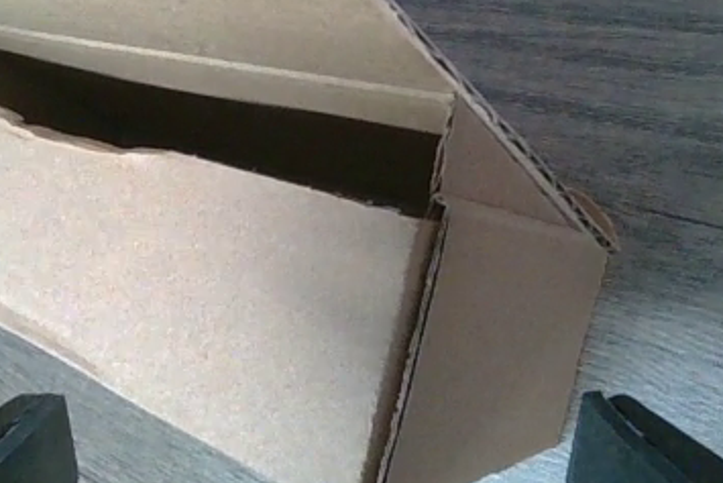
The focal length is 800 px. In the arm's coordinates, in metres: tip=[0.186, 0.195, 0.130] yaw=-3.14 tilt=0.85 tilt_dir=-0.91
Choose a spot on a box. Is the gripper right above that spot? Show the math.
Box: pixel (53, 153)
Going straight down, the gripper lands at: (446, 414)
Gap right in the picture: about -0.087 m
Gap up in the picture: about 0.049 m
Picture right, in the arm's axes = (cos(yaw), sin(yaw)) = (cos(-3.14), sin(-3.14)) = (-1.000, -0.002)
Picture up, in the arm's axes = (-sin(yaw), cos(yaw)) = (0.002, -1.000)
Move = gap right * picture right + gap up * picture up = -0.087 * (-1.000, -0.002) + 0.049 * (0.002, -1.000) = (0.087, -0.049) m
Goal = tip + move = (0.186, 0.195) + (0.087, -0.049) = (0.273, 0.146) m
Distance to move = sqrt(0.087^2 + (-0.049)^2) = 0.100 m
Lined up (within 0.02 m)? 0.100 >= 0.02, so no
